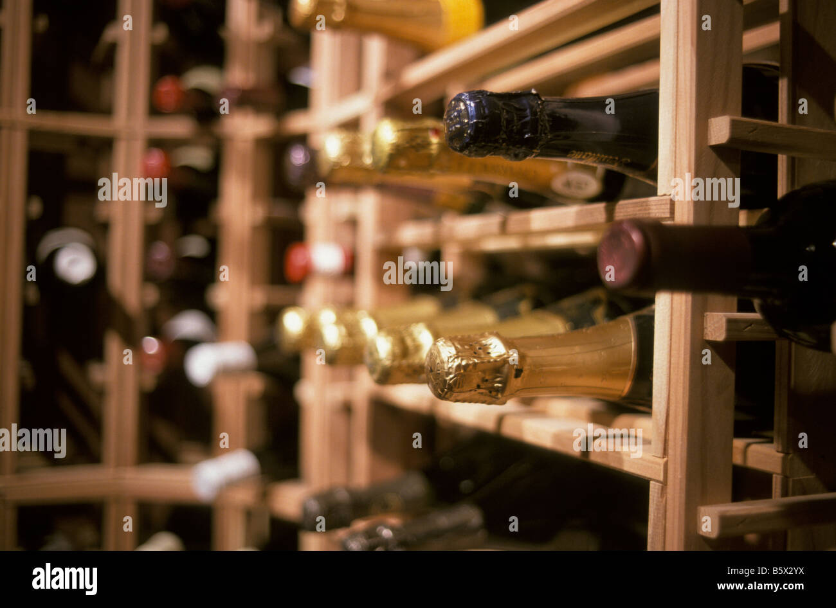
The longest side of the wine bottle neck at column 546, row 364 is approximately 136mm.
The z-distance from the camera to the wine bottle at column 592, row 127 is 488mm.
Measured across, the gold foil bottle neck at column 471, row 368 comes to 38mm.
Along the camera's viewing axis, the wooden shelf slat at column 527, row 226 is 532mm out.
The 3D distance between the gold foil bottle neck at column 471, row 368 and the wooden shelf slat at column 527, row 226 comes to 131mm.
